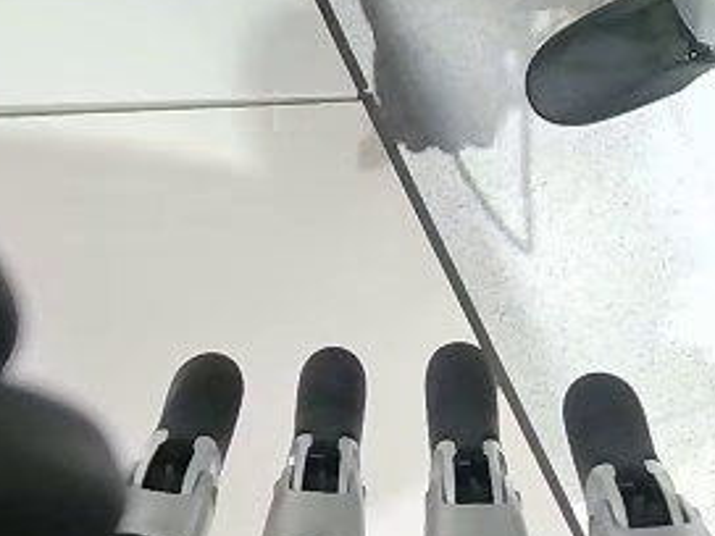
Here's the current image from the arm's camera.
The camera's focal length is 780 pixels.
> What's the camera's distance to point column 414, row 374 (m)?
0.41
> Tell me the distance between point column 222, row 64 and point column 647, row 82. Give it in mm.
286
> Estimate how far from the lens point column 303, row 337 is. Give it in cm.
33
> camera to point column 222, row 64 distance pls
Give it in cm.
37
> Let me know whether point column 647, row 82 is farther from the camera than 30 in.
no
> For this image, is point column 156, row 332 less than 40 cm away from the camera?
yes
